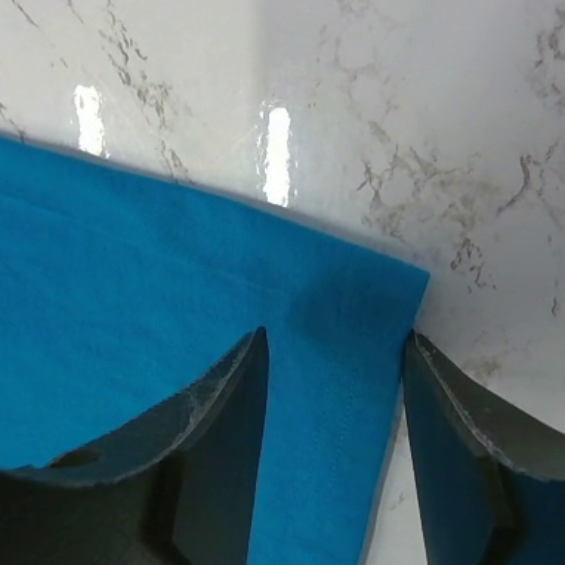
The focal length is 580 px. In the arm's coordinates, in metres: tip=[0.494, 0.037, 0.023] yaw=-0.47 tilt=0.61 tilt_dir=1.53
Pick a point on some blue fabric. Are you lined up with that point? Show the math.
Blue fabric: at (52, 290)
Spot straight below the gripper: (342, 335)
Offset right in the picture ≈ -0.095 m
Offset up in the picture ≈ 0.004 m
Picture right, in the arm's axes = (cos(yaw), sin(yaw)) = (cos(-0.47), sin(-0.47)) = (0.892, -0.453)
Picture up, in the arm's axes = (-sin(yaw), cos(yaw)) = (0.453, 0.892)
Move = offset right · picture right + offset up · picture up = -0.095 · (0.892, -0.453) + 0.004 · (0.453, 0.892) = (-0.083, 0.047) m
Goal = tip + move = (0.494, 0.037) + (-0.083, 0.047) = (0.411, 0.084) m
Distance to move = √((-0.083)² + 0.047²) = 0.095 m
Lined up (within 0.02 m)? 0.095 ≥ 0.02, so no
